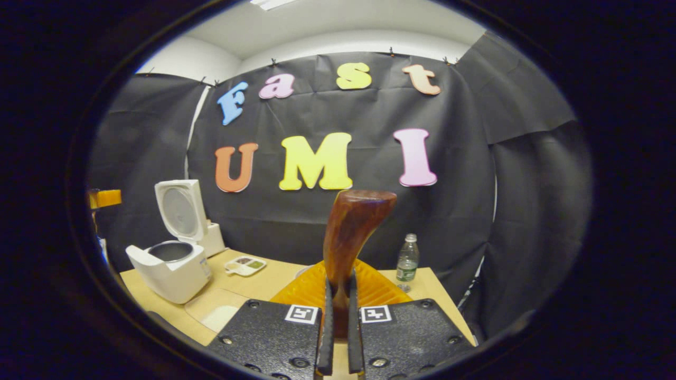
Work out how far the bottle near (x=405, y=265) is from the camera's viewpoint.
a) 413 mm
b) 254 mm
a
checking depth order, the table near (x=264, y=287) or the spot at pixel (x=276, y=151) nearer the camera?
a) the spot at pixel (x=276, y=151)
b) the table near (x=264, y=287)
b
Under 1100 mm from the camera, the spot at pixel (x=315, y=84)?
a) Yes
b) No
a
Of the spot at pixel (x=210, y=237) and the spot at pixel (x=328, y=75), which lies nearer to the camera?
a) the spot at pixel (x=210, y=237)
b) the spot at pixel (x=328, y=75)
a
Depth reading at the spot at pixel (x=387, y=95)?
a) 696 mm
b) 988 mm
a
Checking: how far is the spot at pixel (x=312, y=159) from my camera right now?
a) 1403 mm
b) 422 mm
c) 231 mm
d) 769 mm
d
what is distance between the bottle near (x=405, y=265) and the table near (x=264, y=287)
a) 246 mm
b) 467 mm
b
